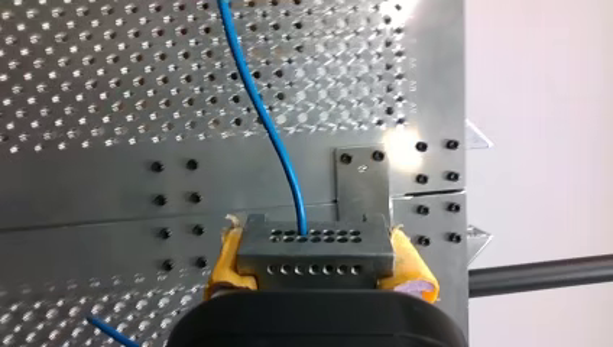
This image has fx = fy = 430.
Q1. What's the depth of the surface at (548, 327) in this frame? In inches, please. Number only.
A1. 18.4

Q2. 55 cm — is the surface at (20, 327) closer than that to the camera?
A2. yes

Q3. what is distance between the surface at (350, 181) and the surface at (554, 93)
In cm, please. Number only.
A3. 23.1

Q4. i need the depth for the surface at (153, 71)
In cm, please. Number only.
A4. 37.8

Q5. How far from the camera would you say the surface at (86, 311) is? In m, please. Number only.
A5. 0.399

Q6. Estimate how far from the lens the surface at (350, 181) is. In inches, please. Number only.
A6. 15.8

